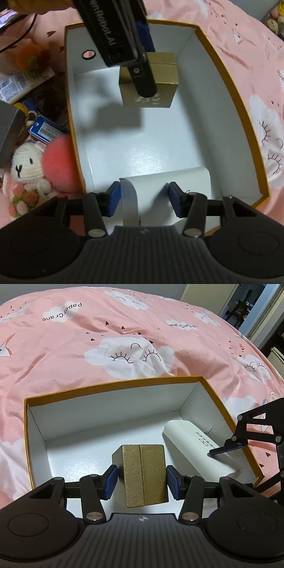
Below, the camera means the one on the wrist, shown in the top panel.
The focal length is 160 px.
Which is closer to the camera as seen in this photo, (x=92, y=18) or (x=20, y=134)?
(x=92, y=18)

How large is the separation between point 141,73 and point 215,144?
198mm

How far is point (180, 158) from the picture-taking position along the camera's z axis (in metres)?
0.273

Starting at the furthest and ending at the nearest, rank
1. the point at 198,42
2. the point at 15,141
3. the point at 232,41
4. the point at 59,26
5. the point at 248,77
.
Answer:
the point at 232,41, the point at 248,77, the point at 198,42, the point at 59,26, the point at 15,141

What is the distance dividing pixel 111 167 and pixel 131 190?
12.7 cm

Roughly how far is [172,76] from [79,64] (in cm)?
18.2

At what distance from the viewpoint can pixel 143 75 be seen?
131 millimetres

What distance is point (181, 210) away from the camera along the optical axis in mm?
94

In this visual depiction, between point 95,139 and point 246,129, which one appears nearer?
point 246,129

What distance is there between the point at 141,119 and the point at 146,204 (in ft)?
0.590

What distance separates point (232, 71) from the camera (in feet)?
1.087

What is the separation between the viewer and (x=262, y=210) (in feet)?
0.842

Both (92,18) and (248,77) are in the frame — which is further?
(248,77)

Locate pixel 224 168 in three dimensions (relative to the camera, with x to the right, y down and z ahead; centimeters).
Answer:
(14.2, 4.6, 25.2)

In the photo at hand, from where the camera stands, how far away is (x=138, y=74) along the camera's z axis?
130mm

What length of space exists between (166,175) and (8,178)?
0.663 ft

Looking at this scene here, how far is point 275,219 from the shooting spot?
22.4cm

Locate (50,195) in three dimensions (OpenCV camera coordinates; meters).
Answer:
(-0.118, 0.068, 0.178)

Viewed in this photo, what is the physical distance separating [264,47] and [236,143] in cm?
60.3

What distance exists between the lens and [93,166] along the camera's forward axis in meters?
0.241

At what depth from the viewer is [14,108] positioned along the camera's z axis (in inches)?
6.05

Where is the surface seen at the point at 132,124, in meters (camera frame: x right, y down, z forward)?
(-0.016, -0.029, 0.273)

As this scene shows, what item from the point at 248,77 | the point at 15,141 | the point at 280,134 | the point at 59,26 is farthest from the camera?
the point at 248,77
